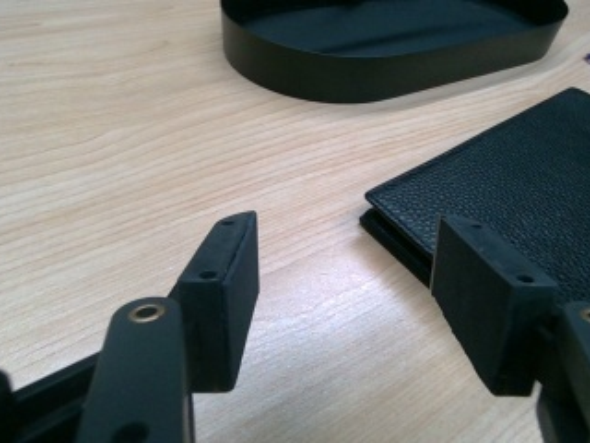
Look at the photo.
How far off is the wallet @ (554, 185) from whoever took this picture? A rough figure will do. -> 18 cm
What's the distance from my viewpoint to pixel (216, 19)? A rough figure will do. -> 32 cm
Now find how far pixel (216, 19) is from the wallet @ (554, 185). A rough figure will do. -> 27 cm
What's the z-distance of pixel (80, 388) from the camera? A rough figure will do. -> 6 cm
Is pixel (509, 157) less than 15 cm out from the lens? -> no
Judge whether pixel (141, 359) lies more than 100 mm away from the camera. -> no
